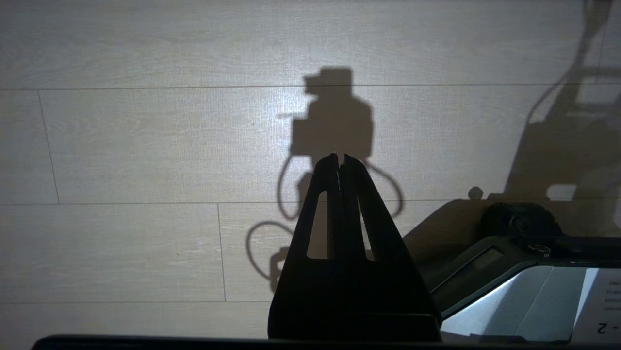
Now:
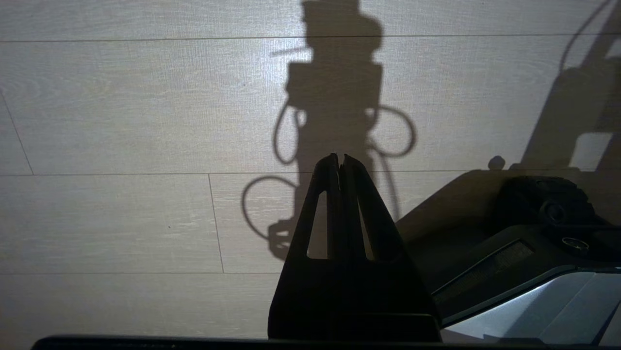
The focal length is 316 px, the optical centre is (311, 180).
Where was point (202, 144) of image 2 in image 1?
[213, 175]
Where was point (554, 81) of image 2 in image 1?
[515, 121]
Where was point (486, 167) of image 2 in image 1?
[466, 197]
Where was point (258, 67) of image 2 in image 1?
[265, 110]
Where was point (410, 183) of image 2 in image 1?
[399, 212]
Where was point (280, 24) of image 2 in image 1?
[284, 75]
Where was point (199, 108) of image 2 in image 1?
[213, 144]
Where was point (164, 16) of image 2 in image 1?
[190, 69]
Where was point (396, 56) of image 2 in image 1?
[381, 101]
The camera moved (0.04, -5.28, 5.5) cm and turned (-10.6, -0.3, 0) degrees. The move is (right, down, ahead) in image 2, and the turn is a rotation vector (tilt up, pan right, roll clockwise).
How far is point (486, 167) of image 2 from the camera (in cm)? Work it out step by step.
Same point in image 1: (466, 197)
Lens distortion: small
With the camera's turn undone = (466, 197) rotated by (10.6, 0.3, 0) degrees = (469, 138)
Disparity in y = 138 - 167 = -29 px
Pixels from centre = 138 - 180 = -42 px
Depth = (focal length * move down - pixels from centre * move ahead) / disparity = (316 * (-5.28) - (-42) * 5.5) / (-29) = (-1668.48 - (-231)) / (-29) = -1437.48 / (-29) = 49.6 cm
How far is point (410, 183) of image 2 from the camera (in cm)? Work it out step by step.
Same point in image 1: (399, 212)
Lens distortion: small
With the camera's turn undone = (399, 212) rotated by (10.6, 0.3, 0) degrees = (401, 153)
Disparity in y = 153 - 183 = -30 px
Pixels from centre = 153 - 180 = -27 px
Depth = (focal length * move down - pixels from centre * move ahead) / disparity = (316 * (-5.28) - (-27) * 5.5) / (-30) = (-1668.48 - (-148.5)) / (-30) = -1519.98 / (-30) = 50.7 cm
